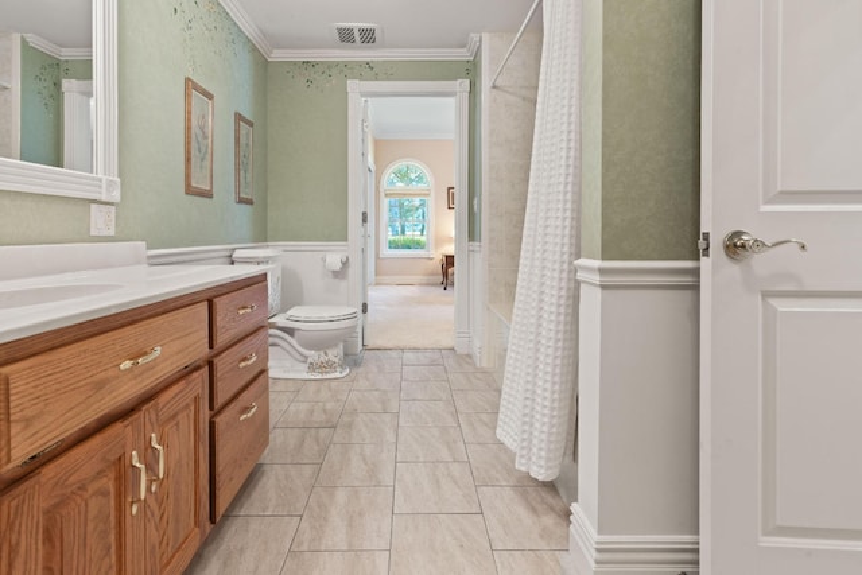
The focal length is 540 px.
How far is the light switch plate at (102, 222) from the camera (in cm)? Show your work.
Opposite edges: (102, 204), (102, 237)
Actual span ≈ 11.6 cm
Span in pixels = 237 − 204 = 33 px
Distance from the camera = focal length × actual span / span in pixels = 540 × 11.6 / 33 = 189.8 cm
